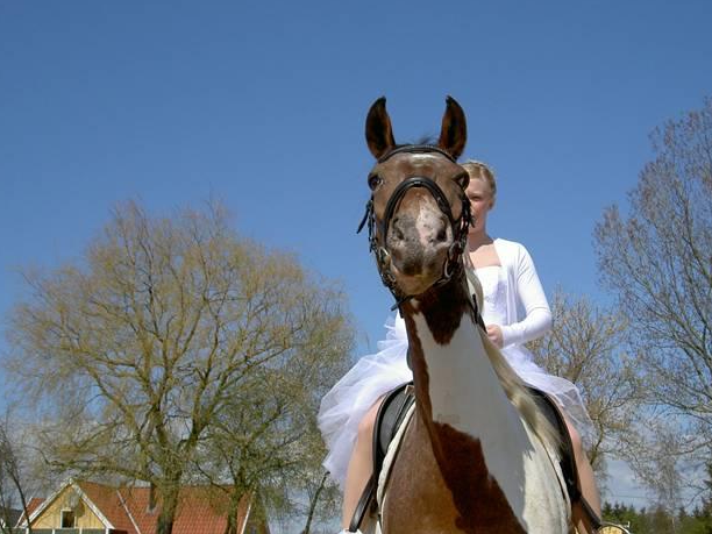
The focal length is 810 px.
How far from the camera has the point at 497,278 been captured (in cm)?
467

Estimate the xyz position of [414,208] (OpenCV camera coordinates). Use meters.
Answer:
(0.21, -0.21, 2.83)

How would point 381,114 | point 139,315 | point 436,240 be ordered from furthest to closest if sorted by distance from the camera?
point 139,315
point 381,114
point 436,240

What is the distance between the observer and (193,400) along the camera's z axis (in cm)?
3178

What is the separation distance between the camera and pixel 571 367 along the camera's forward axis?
2829 centimetres

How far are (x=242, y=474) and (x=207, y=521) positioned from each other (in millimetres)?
19648

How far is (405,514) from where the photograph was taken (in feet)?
10.8

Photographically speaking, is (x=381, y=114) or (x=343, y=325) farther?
(x=343, y=325)

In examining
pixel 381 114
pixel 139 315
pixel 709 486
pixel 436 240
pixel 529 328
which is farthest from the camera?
pixel 139 315

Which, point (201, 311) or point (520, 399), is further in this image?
point (201, 311)

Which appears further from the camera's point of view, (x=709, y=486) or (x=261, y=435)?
(x=261, y=435)

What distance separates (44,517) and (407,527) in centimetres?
5675

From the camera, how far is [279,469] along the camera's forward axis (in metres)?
32.5

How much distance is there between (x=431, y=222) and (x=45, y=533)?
57060mm

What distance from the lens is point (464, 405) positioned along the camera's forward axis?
3200 mm

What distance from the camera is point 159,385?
31422mm

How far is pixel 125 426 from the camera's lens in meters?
30.6

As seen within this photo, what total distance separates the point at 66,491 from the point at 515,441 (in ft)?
107

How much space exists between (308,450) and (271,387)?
303 cm

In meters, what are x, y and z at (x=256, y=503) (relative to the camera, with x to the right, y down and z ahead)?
(-3.97, 9.44, 32.42)

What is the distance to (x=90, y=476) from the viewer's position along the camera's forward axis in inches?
1190

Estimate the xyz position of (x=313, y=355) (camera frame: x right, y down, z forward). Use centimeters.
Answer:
(-173, 360, 3293)

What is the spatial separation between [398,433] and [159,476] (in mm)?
28598
